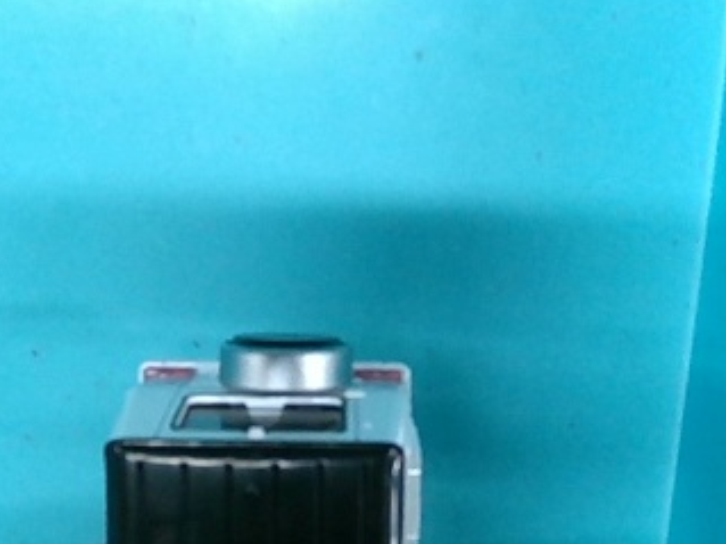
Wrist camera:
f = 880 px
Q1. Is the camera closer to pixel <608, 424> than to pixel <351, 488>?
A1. No.

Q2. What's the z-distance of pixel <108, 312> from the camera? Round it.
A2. 21 cm.

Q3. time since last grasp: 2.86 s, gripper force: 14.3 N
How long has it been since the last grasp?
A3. 2.86 s

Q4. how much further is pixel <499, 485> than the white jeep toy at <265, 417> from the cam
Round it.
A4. 9 cm.

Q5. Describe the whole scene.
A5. A pale toy vehicle with a black ribbed roof is partly visible at the bottom, with a silver and black round piece on its end and a small red patch on each side of that. It is on a plain, bright turquoise surface with a few dark specks. A darker shadow stretches across the middle of the surface.

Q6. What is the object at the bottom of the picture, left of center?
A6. A toy vehicle

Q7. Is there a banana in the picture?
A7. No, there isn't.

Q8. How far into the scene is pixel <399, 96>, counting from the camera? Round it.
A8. 21 cm.

